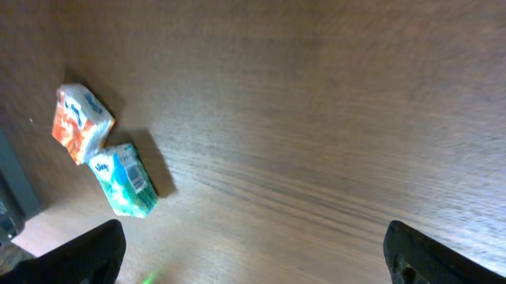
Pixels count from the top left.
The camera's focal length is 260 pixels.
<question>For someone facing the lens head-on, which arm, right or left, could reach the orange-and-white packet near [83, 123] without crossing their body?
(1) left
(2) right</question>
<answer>2</answer>
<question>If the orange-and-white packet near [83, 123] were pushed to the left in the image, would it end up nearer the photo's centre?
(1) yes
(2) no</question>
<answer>2</answer>
